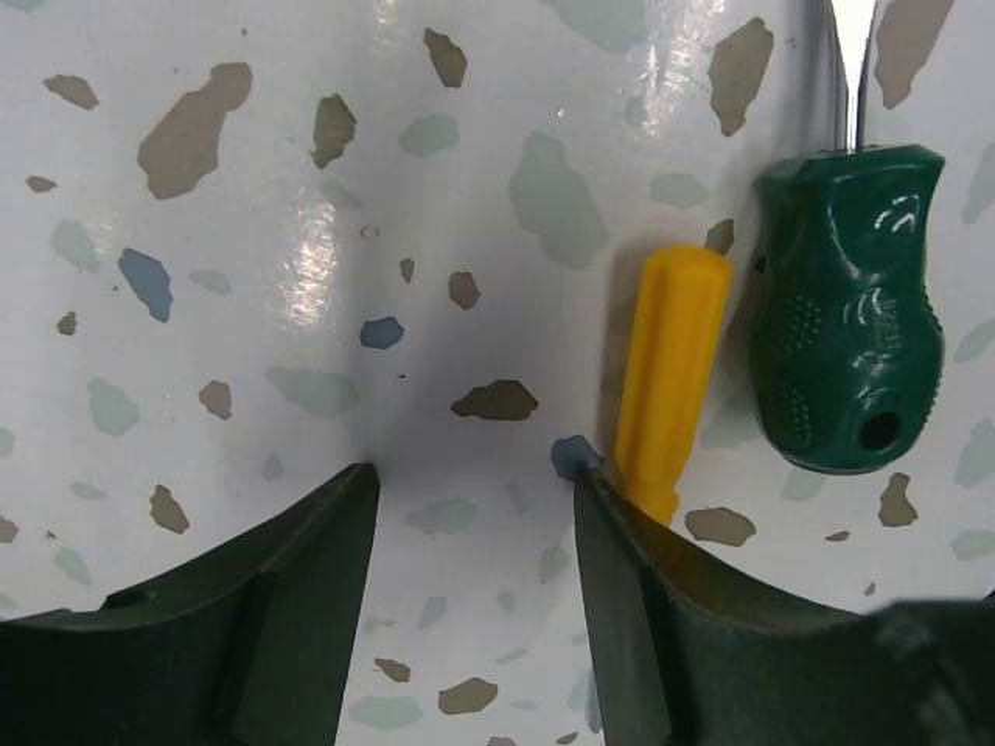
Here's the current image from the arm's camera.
From the camera's point of view, which way should the gripper move to get away from the yellow screwdriver near (672,373), left or right?
Left.
After a horizontal flip of the image, would the yellow screwdriver near (672,373) sit on the left side of the stubby green screwdriver near (848,311)?
No.
Would the stubby green screwdriver near (848,311) be left of centre in a horizontally flipped copy of this image?
Yes.
